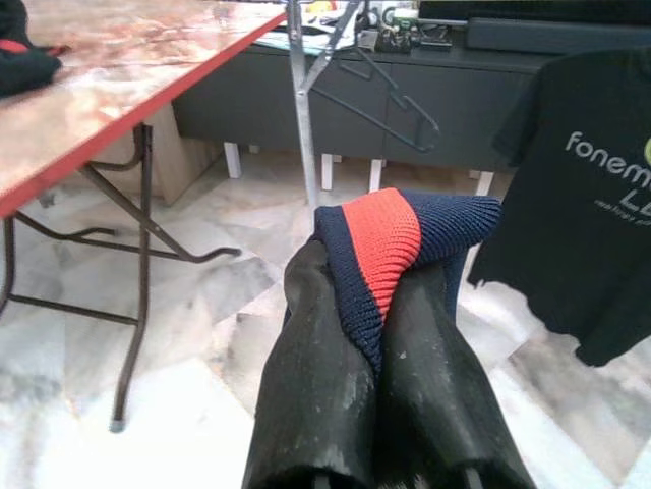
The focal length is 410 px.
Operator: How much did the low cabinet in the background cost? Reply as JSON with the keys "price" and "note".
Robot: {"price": null, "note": "The cabinet's price can't be told from the photo."}
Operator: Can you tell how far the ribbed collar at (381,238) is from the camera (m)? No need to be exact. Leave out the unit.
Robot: 0.08
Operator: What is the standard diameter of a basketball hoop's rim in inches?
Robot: 18 inches
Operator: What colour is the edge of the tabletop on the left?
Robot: The edge of the tabletop is red.
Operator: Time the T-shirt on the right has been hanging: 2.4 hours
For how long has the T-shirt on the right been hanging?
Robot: 2.4 hours
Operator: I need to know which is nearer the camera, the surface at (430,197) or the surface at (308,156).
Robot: surface at (430,197)
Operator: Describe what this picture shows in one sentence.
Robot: A gripper holds a piece of ribbed knitted fabric in a room with a table, a low cabinet and a hanging T-shirt.
